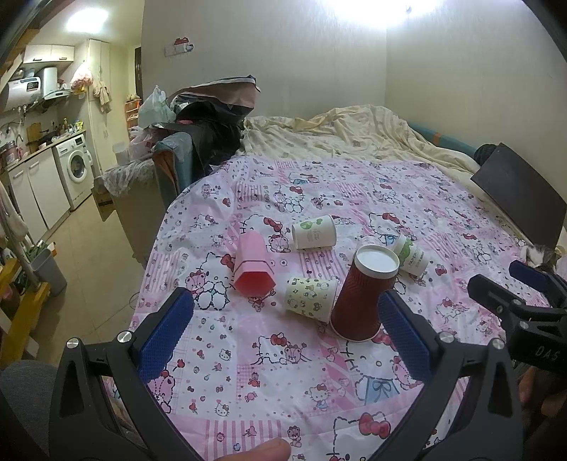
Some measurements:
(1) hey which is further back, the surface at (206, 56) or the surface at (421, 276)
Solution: the surface at (206, 56)
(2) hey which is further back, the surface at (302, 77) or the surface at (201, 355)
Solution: the surface at (302, 77)
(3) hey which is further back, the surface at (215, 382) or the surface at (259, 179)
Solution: the surface at (259, 179)
